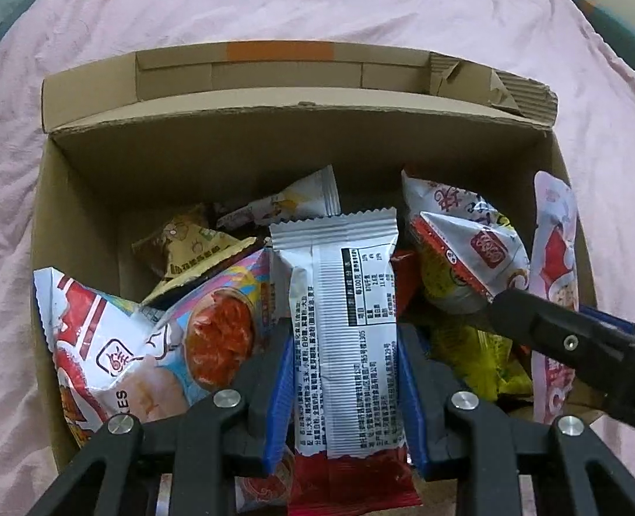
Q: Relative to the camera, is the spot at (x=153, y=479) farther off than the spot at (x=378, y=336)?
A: No
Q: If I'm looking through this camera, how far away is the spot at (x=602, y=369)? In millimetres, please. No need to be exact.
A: 75 millimetres
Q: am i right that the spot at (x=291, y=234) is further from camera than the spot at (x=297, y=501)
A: Yes
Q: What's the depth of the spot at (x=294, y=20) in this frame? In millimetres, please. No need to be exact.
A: 477 millimetres
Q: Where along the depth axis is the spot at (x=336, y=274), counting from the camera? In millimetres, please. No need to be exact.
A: 114 millimetres
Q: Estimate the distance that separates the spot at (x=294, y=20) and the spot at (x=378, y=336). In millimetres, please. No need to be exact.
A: 545 millimetres
